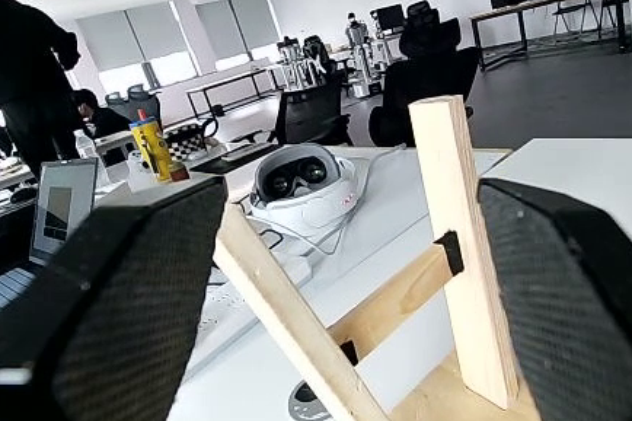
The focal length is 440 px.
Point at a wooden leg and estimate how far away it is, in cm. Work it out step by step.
Location: (440, 123)
Edge pixels: (434, 99), (496, 403)
Apparent size = √((496 − 434)² + (403 − 99)²) = 310 px
Physical size ≈ 21.7 cm
Depth = focal length × physical size / apparent size = 440 × 21.7 / 310 = 30.8 cm
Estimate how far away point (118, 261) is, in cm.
6.1
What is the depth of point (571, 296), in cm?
6.4
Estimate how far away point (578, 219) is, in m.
0.069
